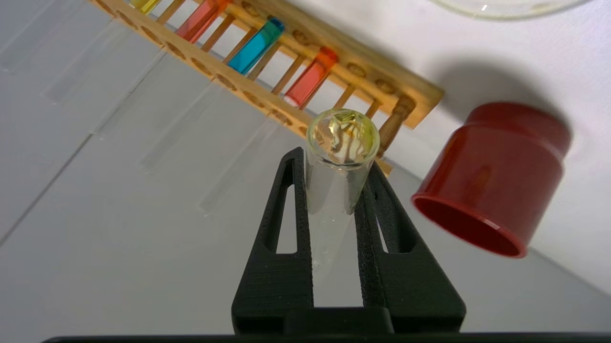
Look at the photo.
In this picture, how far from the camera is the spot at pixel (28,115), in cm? 46.4 cm
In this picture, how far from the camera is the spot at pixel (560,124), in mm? 202 mm
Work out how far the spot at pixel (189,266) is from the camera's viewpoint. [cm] 42.6 cm
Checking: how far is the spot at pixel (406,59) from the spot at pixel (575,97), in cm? 10.9 cm
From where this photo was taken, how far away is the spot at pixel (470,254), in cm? 43.0 cm
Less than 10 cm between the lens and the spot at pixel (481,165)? no
